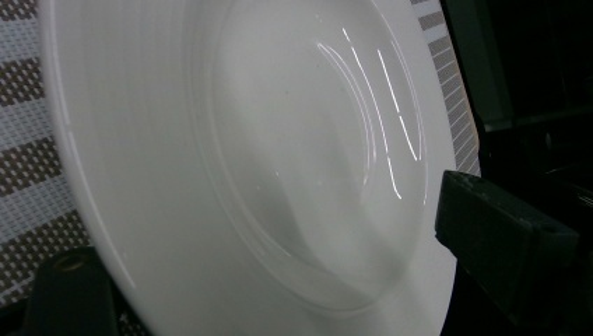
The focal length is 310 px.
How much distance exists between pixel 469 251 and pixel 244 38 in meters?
0.113

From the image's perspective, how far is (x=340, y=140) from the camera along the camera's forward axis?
0.533 feet

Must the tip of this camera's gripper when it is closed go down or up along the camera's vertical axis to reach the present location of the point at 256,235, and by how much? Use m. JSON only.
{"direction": "down", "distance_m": 0.021}

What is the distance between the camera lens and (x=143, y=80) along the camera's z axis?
84 mm

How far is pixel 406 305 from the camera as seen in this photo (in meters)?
0.143

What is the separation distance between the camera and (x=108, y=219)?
6.9 centimetres

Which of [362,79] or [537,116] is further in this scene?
[537,116]

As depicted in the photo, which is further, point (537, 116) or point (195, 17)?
point (537, 116)

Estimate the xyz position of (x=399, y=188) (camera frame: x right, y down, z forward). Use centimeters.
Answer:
(6.0, 1.2, 17.5)

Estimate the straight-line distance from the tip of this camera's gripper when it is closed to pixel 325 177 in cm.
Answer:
4.1

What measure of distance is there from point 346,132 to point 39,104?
0.422 ft

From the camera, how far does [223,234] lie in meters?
0.102

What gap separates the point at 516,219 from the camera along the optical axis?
68 mm

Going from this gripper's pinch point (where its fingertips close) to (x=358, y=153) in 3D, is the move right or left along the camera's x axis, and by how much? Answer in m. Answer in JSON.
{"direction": "right", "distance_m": 0.026}

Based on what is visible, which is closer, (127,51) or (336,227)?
(127,51)

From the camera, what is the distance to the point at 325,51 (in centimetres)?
16.0

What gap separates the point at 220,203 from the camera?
0.108 meters

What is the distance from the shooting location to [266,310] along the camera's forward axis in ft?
0.333

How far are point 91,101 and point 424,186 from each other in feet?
0.537

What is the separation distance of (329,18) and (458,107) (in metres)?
0.191

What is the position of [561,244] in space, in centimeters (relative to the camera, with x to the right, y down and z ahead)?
(5.5, 1.6, 6.2)

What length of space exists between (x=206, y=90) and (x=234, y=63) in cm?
1.9

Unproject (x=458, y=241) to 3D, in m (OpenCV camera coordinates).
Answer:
(0.046, 0.021, 0.086)

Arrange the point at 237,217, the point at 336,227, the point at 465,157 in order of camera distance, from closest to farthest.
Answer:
the point at 237,217, the point at 336,227, the point at 465,157

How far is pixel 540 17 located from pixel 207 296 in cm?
162.0

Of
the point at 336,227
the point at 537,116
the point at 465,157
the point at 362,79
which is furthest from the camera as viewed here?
the point at 537,116

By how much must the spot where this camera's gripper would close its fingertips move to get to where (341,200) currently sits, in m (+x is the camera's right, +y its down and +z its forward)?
(0.015, 0.011, 0.045)
